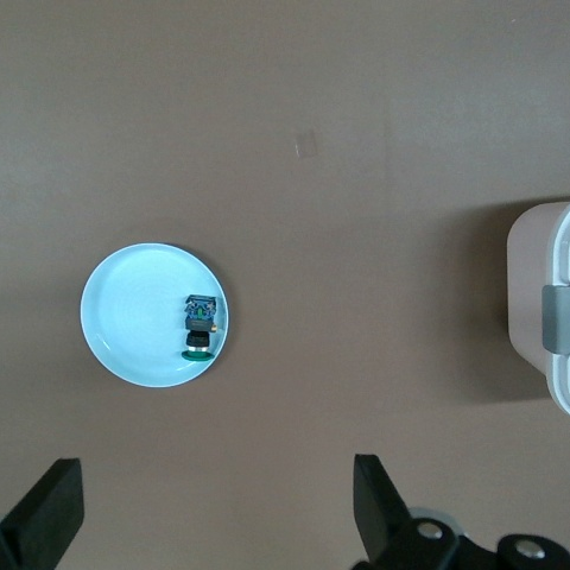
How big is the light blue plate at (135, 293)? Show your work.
Physical size ≈ 18.2 cm
Edges: (81, 315), (227, 315)
Apparent size = 227 - 81 = 146 px
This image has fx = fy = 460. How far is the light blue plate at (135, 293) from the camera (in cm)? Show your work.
Distance = focal length * physical size / apparent size = 460 * 18.2 / 146 = 57.3 cm
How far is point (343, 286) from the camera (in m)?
0.571
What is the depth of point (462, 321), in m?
0.574
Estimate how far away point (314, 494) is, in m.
0.624
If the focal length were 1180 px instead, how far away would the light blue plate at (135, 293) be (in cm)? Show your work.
Distance = focal length * physical size / apparent size = 1180 * 18.2 / 146 = 147.1 cm
